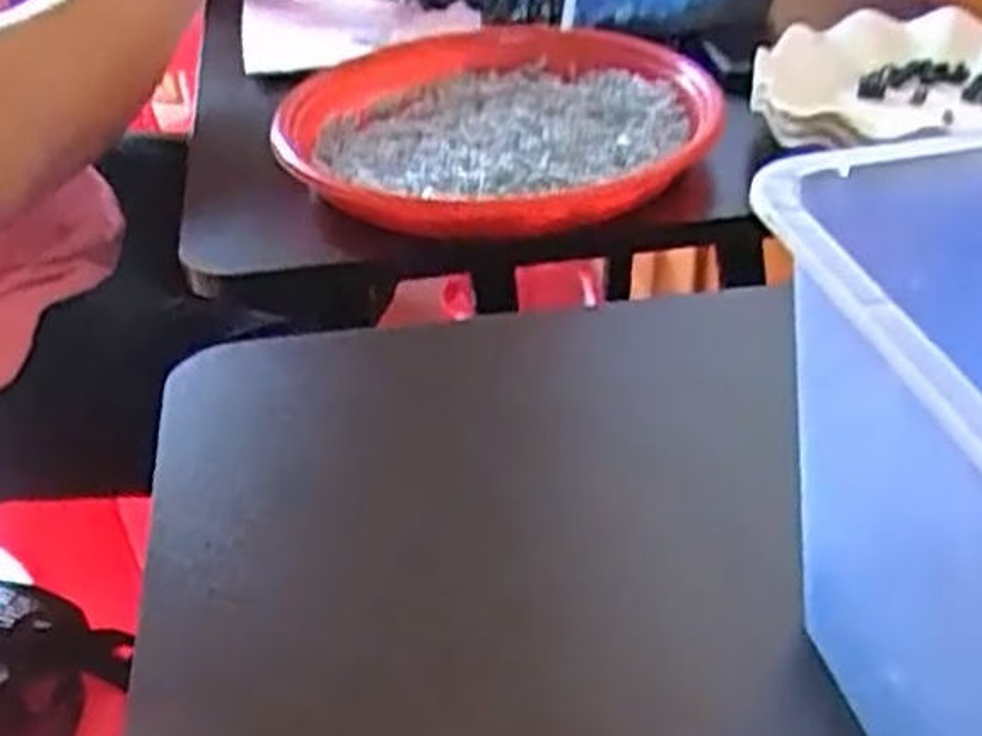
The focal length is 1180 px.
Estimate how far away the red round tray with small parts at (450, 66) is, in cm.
66.6
